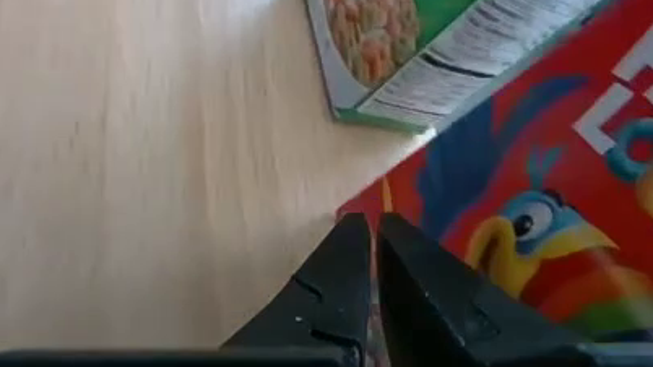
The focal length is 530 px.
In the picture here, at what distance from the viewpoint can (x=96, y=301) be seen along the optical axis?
11.7 cm

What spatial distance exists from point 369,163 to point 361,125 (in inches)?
0.58

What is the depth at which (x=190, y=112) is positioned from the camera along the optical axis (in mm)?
152

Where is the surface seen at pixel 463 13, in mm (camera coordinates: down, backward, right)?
(-46, -140, 37)

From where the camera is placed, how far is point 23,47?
13.3 cm

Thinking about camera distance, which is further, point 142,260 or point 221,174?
point 221,174

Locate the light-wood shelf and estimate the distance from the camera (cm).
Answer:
[26, 106], 12.7 cm

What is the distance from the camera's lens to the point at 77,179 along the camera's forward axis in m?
0.126

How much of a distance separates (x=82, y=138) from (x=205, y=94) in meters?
0.039

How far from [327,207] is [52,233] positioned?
0.076m

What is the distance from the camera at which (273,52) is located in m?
0.180

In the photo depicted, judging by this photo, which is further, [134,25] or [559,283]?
[134,25]

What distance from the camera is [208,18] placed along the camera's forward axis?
6.74 inches

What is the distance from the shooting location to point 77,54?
0.460 feet

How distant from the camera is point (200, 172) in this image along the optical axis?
5.71 inches

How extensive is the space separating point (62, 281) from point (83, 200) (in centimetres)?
2.0

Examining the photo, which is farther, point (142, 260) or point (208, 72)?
point (208, 72)

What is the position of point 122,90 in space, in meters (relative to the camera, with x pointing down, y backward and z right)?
(-0.026, -0.143, -0.056)
